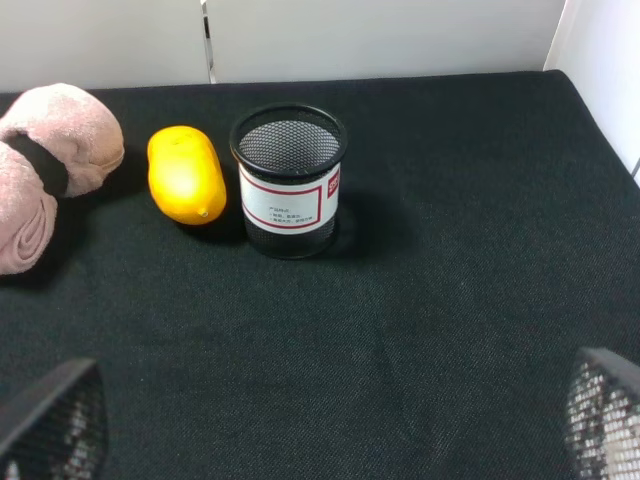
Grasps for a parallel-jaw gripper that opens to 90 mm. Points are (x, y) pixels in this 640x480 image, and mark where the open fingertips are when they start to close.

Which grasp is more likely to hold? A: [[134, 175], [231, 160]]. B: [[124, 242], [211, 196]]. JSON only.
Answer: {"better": "A", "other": "finger_hits_object"}

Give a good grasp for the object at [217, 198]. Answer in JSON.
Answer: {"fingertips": [[140, 199], [223, 161]]}

